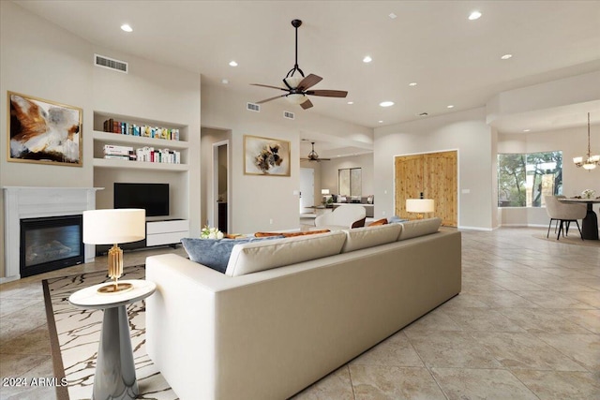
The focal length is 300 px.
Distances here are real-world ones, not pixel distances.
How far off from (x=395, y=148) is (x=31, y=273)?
9.52 meters

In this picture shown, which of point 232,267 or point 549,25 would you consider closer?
point 232,267

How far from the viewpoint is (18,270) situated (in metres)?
3.77

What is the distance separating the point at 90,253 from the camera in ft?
15.4

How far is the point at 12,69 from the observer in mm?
3770

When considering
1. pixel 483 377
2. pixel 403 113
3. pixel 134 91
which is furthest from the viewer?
pixel 403 113

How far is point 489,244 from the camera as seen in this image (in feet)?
20.3

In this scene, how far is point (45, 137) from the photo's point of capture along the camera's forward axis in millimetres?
4133

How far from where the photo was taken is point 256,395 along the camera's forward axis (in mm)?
1442

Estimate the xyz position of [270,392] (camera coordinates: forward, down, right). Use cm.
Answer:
(150, 97, -15)

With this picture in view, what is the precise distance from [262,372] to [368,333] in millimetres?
889

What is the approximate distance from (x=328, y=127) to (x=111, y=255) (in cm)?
795

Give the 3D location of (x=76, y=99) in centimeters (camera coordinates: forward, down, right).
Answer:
(445, -149, -332)

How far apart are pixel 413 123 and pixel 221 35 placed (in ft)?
23.5

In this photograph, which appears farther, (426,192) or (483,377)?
(426,192)

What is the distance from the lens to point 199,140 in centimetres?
582

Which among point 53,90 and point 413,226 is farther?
point 53,90

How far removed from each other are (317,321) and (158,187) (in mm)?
4945

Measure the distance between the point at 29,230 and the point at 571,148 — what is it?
12.5 m

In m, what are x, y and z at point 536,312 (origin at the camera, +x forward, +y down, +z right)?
(2.76, 1.03, 2.18)

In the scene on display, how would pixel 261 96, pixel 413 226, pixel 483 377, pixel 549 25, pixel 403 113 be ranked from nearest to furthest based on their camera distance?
pixel 483 377 → pixel 413 226 → pixel 549 25 → pixel 261 96 → pixel 403 113

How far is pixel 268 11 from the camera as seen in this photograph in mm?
3746

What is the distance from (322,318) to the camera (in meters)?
1.74
